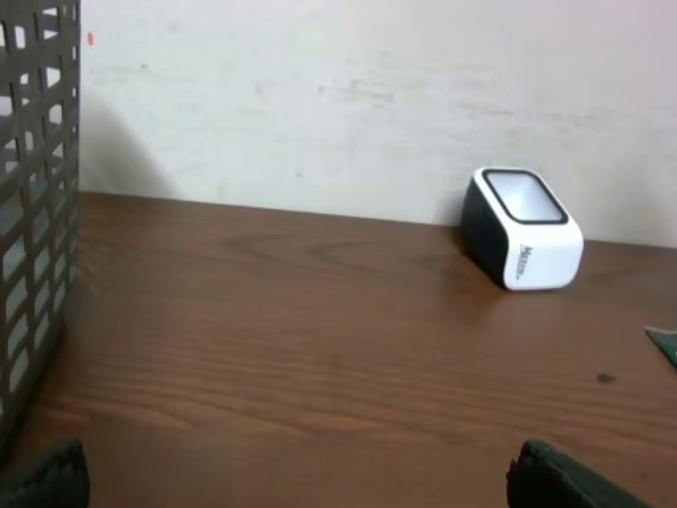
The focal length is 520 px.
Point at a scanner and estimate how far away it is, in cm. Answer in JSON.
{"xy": [525, 230], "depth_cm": 48.0}
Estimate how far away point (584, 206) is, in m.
0.614
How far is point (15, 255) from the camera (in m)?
0.247
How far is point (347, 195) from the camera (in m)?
0.603
